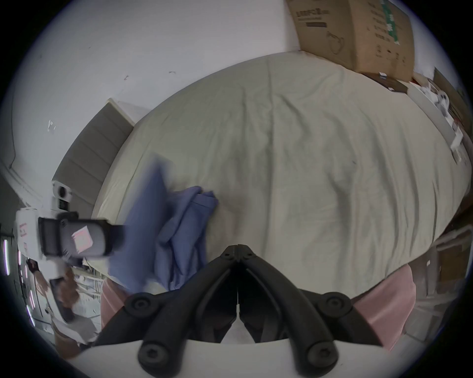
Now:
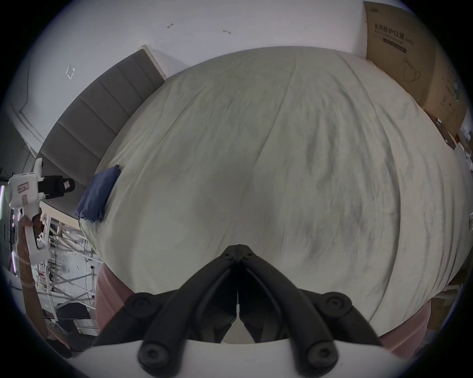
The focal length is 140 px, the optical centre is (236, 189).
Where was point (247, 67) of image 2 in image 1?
[184, 105]
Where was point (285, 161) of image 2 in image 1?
[184, 177]
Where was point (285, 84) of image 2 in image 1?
[200, 115]
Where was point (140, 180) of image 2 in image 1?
[121, 211]
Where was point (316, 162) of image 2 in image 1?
[202, 171]
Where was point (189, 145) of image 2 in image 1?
[143, 182]
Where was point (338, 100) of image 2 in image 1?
[235, 111]
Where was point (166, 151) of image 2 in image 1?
[132, 189]
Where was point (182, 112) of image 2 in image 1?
[141, 158]
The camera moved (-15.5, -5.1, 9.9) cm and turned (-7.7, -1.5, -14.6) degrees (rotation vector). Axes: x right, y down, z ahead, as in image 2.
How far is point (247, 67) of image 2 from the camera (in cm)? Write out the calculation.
Same point in image 1: (184, 105)
Lens distortion: too large to triangulate
Depth ≈ 38.8 cm
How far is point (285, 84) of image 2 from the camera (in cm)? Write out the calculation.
Same point in image 1: (200, 115)
Lens distortion: too large to triangulate
Depth ≈ 26.9 cm
